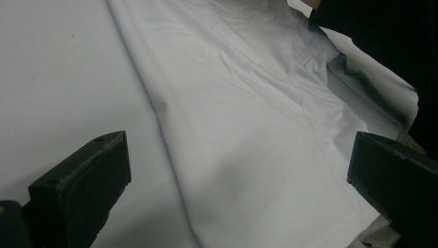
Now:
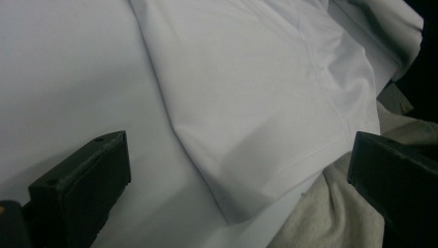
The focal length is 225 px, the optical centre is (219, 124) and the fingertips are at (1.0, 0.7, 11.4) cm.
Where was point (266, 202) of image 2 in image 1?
out of view
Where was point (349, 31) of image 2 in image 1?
[349, 103]
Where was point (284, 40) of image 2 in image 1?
[290, 119]
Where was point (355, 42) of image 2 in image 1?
[356, 116]
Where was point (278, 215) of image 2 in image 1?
out of view
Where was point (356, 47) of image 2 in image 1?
[358, 120]
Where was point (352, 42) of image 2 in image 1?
[353, 115]
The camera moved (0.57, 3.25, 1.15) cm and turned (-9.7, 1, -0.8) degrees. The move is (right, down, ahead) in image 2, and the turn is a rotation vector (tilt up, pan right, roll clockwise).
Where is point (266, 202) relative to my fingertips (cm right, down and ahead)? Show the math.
Same point in image 1: out of view, so can't triangulate
Depth by eye ≈ 12.7 cm
Right of the camera = (x - centre x) · depth / focal length = (266 - 219) · 12.7 / 225 = 2.7 cm
Down from the camera = (y - centre y) · depth / focal length = (202 - 124) · 12.7 / 225 = 4.4 cm
Offset = (right, down, depth) - fingertips = (2.7, 4.4, 12.7) - (1.0, 0.7, 11.4) = (1.7, 3.7, 1.3) cm
Between the fingers? no
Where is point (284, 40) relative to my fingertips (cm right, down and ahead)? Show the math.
Same point in image 1: (290, 119)
Lens distortion: small
Corrected for the turn = (290, 119) rotated by (9.7, -1, 0.8) degrees = (287, 81)
Disparity in y = 81 - 40 = 41 px
Pixels from centre = 81 - 124 = -43 px
Depth = (focal length · move down - pixels from centre · move ahead) / disparity = (225 · 3.25 - (-43) · 1.15) / 41 = (731.25 - (-49.45)) / 41 = 780.7 / 41 = 19.0 cm
Right of the camera = (x - centre x) · depth / focal length = (284 - 219) · 19.0 / 225 = 5.5 cm
Down from the camera = (y - centre y) · depth / focal length = (40 - 124) · 19.0 / 225 = -7.1 cm
Offset = (right, down, depth) - fingertips = (5.5, -7.1, 19.0) - (1.0, 0.7, 11.4) = (4.5, -7.8, 7.6) cm
Between the fingers? no
